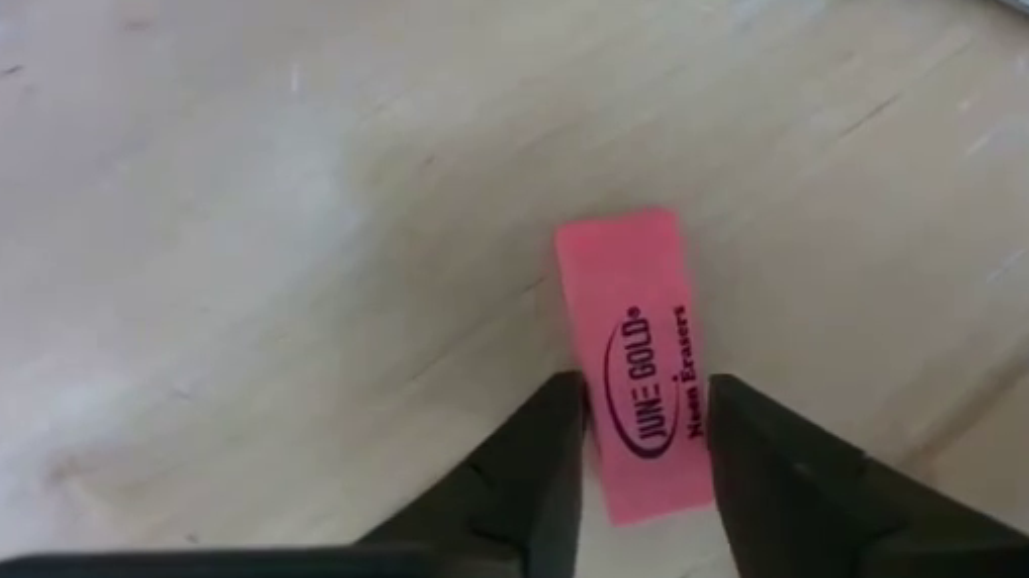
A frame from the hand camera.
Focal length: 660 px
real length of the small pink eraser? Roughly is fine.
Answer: 5 cm.
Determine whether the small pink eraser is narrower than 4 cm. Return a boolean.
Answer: True
